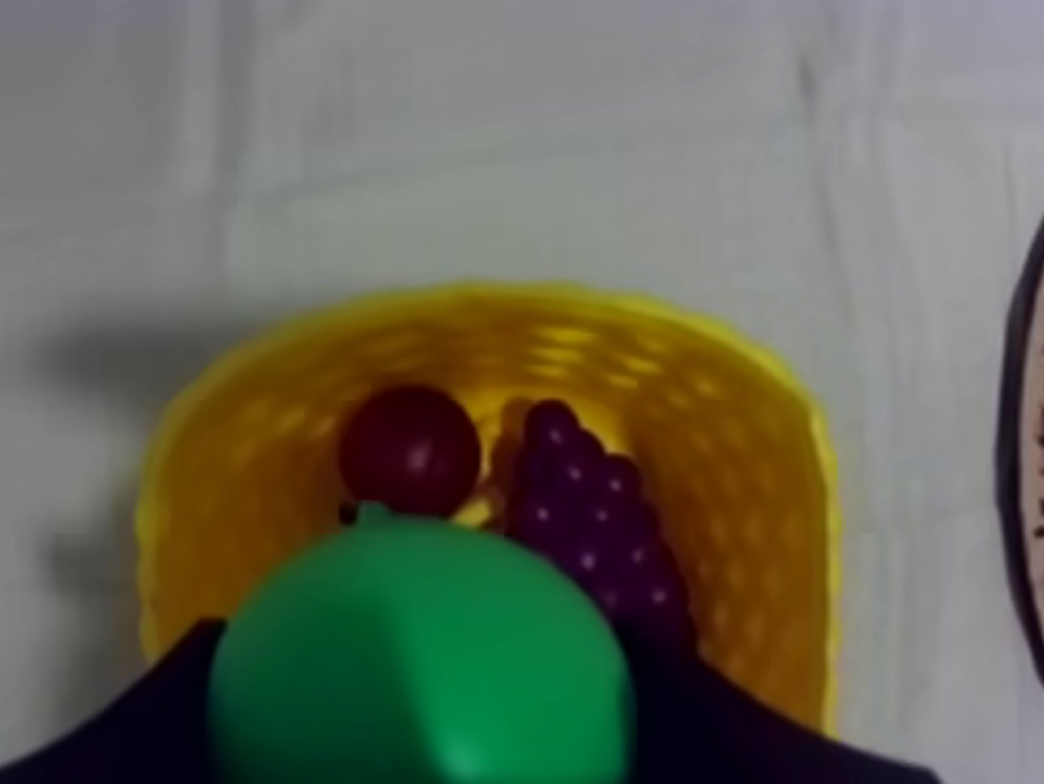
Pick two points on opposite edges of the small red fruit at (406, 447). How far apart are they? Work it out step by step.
Actual size ≈ 5.2 cm
Edge pixels: (339, 434), (480, 462)
Size in pixels = √((480 − 339)² + (462 − 434)²) = 144 px
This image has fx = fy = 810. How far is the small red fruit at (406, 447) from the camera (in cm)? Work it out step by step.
Depth = focal length × actual size / size in pixels = 810 × 5.2 / 144 = 29.2 cm
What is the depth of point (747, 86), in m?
0.30
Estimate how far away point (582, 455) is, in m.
0.28
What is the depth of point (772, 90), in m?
0.30
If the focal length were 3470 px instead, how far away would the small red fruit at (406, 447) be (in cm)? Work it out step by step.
Depth = focal length × actual size / size in pixels = 3470 × 5.2 / 144 = 125.3 cm
